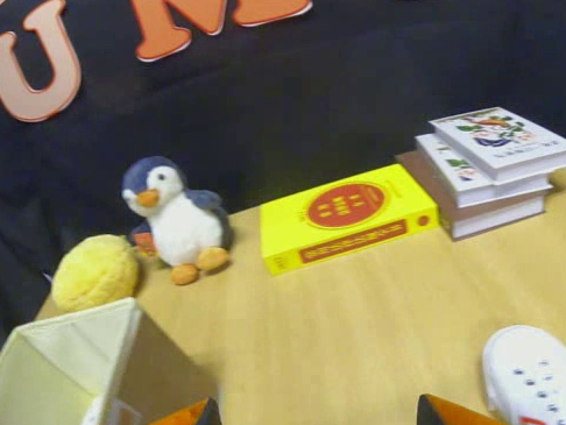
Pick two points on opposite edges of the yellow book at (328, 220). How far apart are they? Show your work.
True size ≈ 27.1 cm
Edges: (261, 241), (425, 192)
Apparent size = √((425 − 261)² + (241 − 192)²) = 171 px
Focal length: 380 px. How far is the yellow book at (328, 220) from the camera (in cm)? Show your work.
Distance = focal length × true size / apparent size = 380 × 27.1 / 171 = 60.2 cm
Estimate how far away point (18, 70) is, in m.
0.603
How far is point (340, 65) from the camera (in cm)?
69.3
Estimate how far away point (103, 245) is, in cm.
58.4
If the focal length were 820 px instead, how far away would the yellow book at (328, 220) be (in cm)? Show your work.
Distance = focal length × true size / apparent size = 820 × 27.1 / 171 = 130.0 cm
